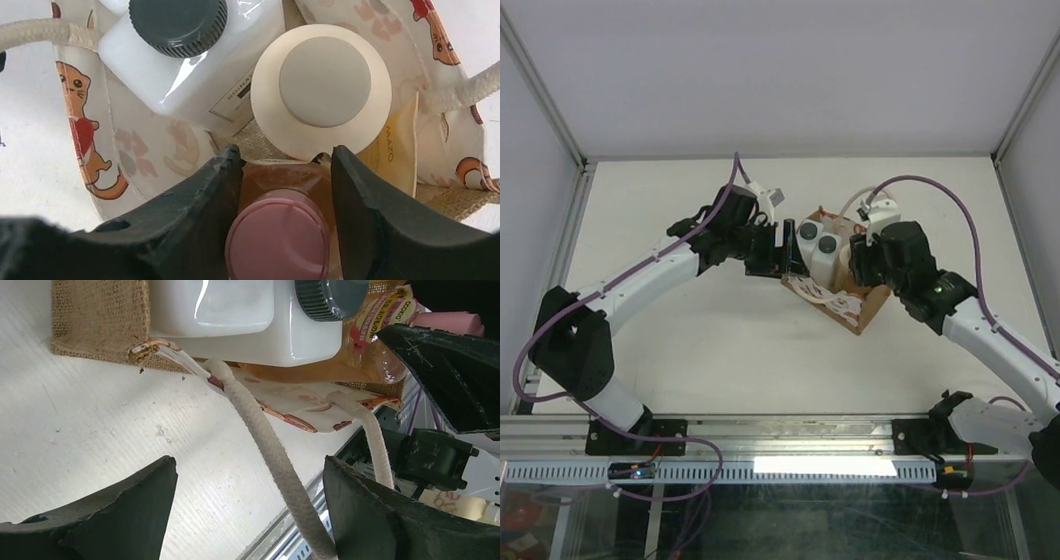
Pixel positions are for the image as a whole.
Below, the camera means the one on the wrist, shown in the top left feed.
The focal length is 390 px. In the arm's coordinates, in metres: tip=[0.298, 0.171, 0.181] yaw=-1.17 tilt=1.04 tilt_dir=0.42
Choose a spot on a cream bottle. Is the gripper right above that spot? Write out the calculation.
Cream bottle: at (321, 91)
Going straight down, the gripper lands at: (286, 154)
Gap right in the picture ≈ 0.014 m
Gap up in the picture ≈ 0.026 m
Picture right, in the arm's axes = (cos(yaw), sin(yaw)) = (cos(-1.17), sin(-1.17)) = (0.390, -0.921)
Picture up, in the arm's axes = (-sin(yaw), cos(yaw)) = (0.921, 0.390)
Move = gap right * picture right + gap up * picture up = 0.014 * (0.390, -0.921) + 0.026 * (0.921, 0.390) = (0.029, -0.003) m
New position = tip + move = (0.298, 0.171) + (0.029, -0.003) = (0.327, 0.168) m
Distance to move = sqrt(0.029^2 + (-0.003)^2) = 0.029 m
Lined up (within 0.02 m)? 0.029 >= 0.02, so no
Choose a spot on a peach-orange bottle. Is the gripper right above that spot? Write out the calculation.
Peach-orange bottle: at (278, 250)
Going straight down, the gripper lands at: (286, 154)
Gap right in the picture ≈ 0.000 m
Gap up in the picture ≈ -0.029 m
Picture right, in the arm's axes = (cos(yaw), sin(yaw)) = (cos(-1.17), sin(-1.17)) = (0.390, -0.921)
Picture up, in the arm's axes = (-sin(yaw), cos(yaw)) = (0.921, 0.390)
Move = gap right * picture right + gap up * picture up = 0.000 * (0.390, -0.921) + (-0.029) * (0.921, 0.390) = (-0.027, -0.011) m
New position = tip + move = (0.298, 0.171) + (-0.027, -0.011) = (0.271, 0.160) m
Distance to move = sqrt((-0.027)^2 + (-0.011)^2) = 0.029 m
Lined up (within 0.02 m)? 0.029 >= 0.02, so no
